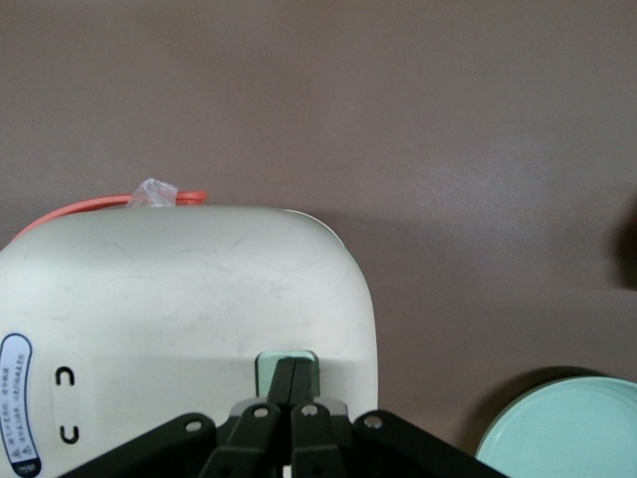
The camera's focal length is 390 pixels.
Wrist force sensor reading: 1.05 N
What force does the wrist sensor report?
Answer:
1.05 N
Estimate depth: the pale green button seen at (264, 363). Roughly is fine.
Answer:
Roughly 16cm.
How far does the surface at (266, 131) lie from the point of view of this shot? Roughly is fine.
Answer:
Roughly 33cm.
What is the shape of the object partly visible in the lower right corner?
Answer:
Round, like a disc
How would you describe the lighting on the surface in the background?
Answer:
The lighting is rather dim, with a soft, diffuse sheen on the surface.
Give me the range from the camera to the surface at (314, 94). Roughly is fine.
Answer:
Roughly 33cm.
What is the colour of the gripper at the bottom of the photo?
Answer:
Black
